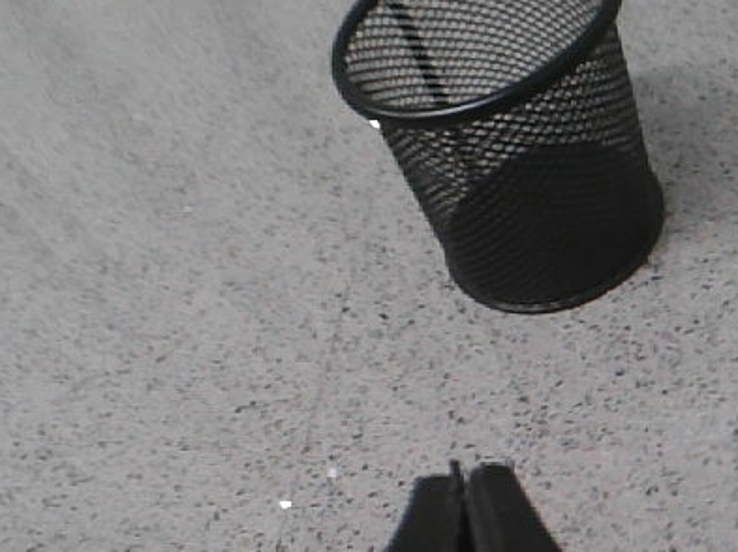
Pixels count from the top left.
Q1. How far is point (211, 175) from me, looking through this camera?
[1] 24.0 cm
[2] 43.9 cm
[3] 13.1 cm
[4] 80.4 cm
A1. 2

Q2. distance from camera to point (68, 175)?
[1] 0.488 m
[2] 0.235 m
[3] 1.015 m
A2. 1

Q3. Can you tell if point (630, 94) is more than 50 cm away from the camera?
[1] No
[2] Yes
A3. 1

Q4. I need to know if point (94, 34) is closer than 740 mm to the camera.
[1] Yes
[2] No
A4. 1

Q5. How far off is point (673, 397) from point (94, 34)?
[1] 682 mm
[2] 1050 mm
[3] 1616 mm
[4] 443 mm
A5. 4

